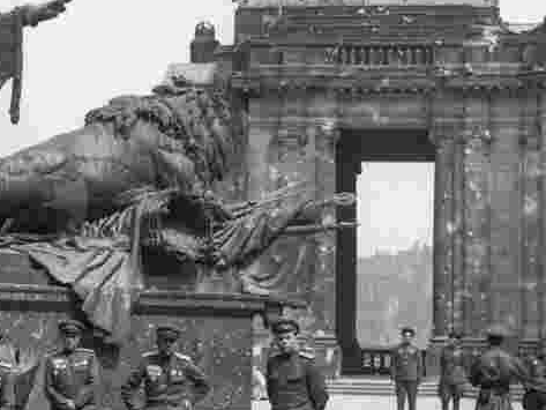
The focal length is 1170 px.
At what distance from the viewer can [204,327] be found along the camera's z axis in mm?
13826

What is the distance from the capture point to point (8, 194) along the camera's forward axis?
1361 centimetres

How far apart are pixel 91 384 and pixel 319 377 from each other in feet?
6.98

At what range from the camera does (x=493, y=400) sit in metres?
11.7

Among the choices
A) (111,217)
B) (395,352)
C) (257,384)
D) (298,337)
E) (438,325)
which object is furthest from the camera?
(438,325)

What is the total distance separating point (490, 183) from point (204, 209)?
17.4 meters

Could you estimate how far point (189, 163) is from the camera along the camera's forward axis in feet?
48.4

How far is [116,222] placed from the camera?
1385 cm

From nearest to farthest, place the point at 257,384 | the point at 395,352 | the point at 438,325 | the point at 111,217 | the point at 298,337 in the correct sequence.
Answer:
1. the point at 298,337
2. the point at 111,217
3. the point at 395,352
4. the point at 257,384
5. the point at 438,325

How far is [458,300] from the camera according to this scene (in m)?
30.1

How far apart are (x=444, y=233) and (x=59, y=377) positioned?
21.5 m

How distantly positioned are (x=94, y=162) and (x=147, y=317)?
2.01 metres

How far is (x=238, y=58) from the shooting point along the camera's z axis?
108 ft

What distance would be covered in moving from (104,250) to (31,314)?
1.11m

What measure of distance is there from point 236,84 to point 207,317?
58.9ft

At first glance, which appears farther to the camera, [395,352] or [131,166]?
[395,352]

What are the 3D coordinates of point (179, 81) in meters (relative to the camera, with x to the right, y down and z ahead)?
(-1.21, -1.61, 15.31)

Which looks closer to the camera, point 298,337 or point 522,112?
point 298,337

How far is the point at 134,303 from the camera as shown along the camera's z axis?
1325 centimetres

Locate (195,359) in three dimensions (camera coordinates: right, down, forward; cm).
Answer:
(-89, 179, 1366)

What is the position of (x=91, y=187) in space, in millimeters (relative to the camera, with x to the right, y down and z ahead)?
(-2146, -206, 14020)

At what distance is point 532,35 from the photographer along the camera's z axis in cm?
3086

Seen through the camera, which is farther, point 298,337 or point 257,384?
point 257,384
